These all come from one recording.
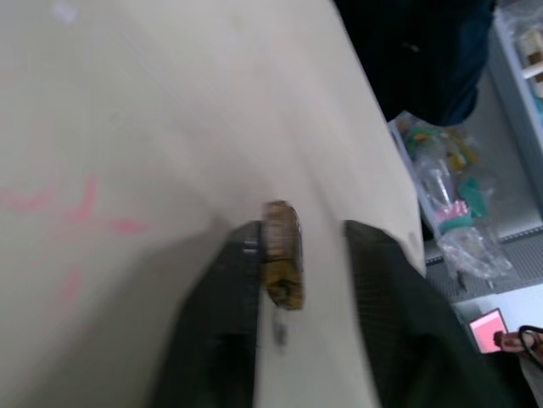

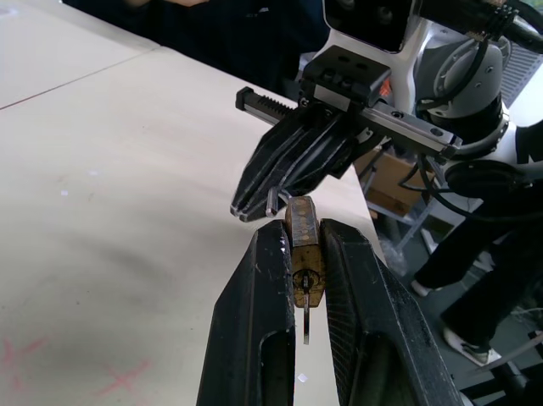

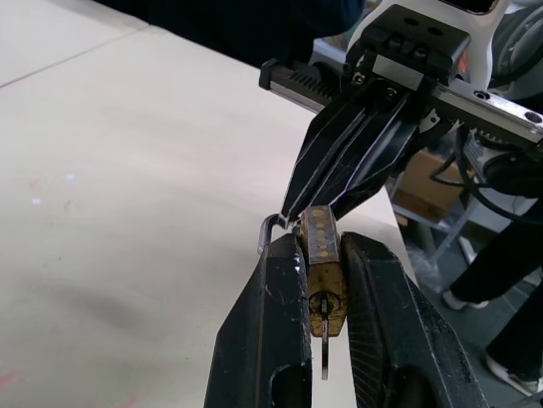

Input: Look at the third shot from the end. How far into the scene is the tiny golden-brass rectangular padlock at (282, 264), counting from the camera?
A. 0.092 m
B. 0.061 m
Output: A
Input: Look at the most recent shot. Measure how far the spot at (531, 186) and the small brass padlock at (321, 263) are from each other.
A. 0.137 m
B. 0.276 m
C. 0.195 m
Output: B
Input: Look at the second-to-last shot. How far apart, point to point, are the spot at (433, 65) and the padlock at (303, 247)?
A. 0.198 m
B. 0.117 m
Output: A
